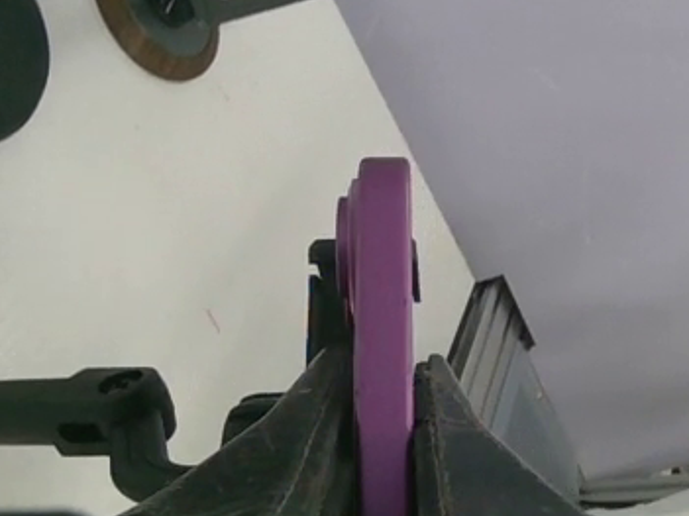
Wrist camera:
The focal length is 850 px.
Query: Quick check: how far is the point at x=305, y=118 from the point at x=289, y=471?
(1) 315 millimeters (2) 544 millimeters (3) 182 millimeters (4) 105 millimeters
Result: 2
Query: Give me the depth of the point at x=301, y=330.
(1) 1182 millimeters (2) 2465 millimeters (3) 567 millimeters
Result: 3
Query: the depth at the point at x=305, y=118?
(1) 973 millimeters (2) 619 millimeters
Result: 2
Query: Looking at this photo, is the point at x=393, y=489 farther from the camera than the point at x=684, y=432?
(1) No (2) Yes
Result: 1
